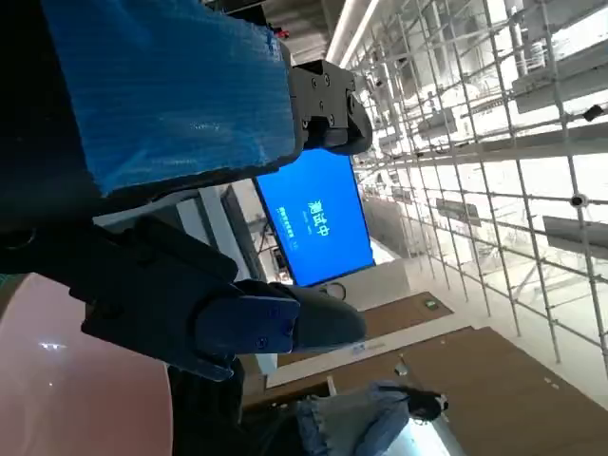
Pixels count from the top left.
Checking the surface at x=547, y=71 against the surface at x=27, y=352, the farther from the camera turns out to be the surface at x=547, y=71.
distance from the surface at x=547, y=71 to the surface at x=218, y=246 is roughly 2.72 m
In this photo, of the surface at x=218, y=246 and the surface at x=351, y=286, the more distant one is the surface at x=351, y=286.
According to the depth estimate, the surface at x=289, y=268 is 1.44 m from the camera.
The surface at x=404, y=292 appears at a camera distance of 4.84 m.
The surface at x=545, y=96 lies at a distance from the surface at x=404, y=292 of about 2.83 m.
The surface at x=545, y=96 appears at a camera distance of 2.69 m.
